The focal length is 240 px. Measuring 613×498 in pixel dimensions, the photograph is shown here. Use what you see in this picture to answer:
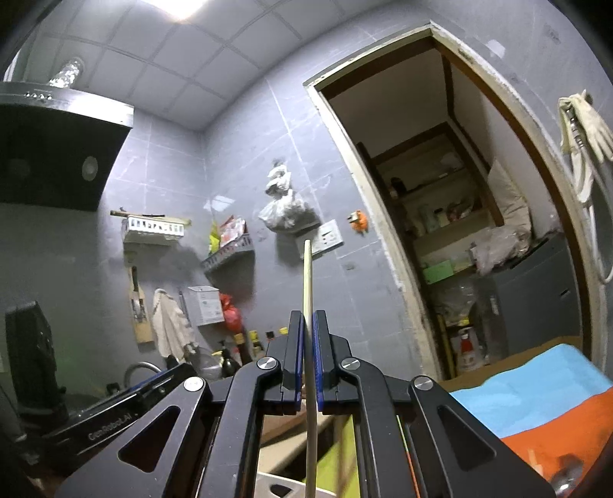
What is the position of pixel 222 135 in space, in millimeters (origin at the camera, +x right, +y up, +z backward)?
(-478, 704, -1195)

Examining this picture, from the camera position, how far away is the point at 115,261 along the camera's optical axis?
0.672 metres

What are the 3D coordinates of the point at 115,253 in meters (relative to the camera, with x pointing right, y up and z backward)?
(-0.714, 0.009, -0.682)

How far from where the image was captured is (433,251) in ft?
5.835

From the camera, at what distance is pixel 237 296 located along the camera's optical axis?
41.37 inches

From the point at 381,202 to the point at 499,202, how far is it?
1246 millimetres

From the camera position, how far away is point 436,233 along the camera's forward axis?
5.769 ft

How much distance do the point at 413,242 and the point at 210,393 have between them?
80.57 inches

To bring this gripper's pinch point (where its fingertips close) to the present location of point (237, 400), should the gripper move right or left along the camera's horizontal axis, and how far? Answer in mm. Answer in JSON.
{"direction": "left", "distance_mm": 21}

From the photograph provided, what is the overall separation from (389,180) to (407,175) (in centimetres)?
18.4

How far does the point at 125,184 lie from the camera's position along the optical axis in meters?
0.787

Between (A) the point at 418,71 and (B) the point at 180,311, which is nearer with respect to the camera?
(B) the point at 180,311

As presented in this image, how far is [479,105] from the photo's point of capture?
89.7 centimetres

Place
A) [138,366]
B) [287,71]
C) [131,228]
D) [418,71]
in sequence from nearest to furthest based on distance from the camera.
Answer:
[138,366], [131,228], [287,71], [418,71]

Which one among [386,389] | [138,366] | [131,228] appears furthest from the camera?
[131,228]

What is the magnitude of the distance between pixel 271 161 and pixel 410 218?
138.0 centimetres

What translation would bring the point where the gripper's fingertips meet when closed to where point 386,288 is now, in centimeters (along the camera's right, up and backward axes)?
(26.0, -6.6, -58.4)

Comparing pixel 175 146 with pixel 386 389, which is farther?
pixel 175 146

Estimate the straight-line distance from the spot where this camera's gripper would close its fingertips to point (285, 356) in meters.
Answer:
0.045

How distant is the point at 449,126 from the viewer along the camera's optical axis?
1.554 meters

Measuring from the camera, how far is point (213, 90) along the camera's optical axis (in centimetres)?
107.0

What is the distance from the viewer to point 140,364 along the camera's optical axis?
1.559 feet

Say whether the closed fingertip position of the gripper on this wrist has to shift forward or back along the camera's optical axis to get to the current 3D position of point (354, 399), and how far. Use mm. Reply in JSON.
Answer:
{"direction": "back", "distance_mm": 65}

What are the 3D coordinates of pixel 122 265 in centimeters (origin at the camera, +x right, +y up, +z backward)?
(-68.6, -3.7, -69.2)

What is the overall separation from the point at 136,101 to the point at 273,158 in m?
0.960

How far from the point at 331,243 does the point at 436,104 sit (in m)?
1.708

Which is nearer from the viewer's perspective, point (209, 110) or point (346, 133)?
point (346, 133)
